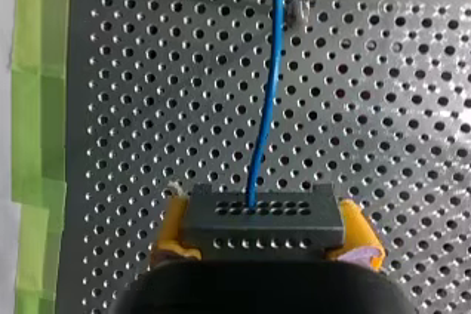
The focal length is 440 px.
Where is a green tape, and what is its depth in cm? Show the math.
Pixel: (42, 11)
Opposite edges: (12, 135), (64, 136)
Apparent size = √((64 − 12)² + (136 − 135)²) = 52 px
Physical size ≈ 4.8 cm
Distance from the camera = focal length × physical size / apparent size = 440 × 4.8 / 52 = 40.6 cm
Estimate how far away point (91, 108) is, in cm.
39.1
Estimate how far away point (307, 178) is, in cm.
37.6
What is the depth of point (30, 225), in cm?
41.0
